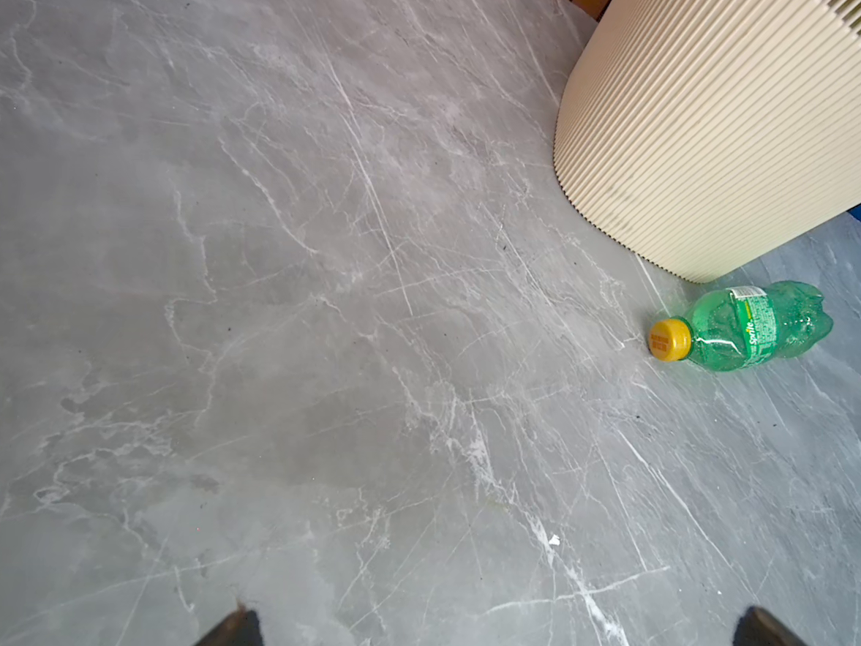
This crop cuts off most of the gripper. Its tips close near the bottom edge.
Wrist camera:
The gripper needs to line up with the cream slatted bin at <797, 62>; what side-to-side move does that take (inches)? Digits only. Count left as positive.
-6.3
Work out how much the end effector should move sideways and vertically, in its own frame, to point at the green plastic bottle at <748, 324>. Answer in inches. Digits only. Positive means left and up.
(-7.6, -2.3)
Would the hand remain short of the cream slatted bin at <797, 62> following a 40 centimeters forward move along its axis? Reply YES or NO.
NO.
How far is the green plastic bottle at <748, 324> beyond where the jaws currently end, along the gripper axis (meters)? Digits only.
0.282
